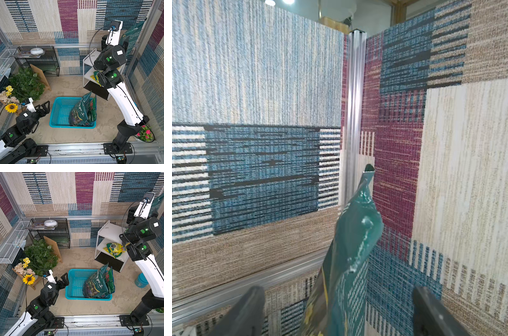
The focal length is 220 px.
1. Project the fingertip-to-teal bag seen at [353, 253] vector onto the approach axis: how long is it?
1.1 inches.
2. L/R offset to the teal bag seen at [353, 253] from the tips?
0.3 inches right.
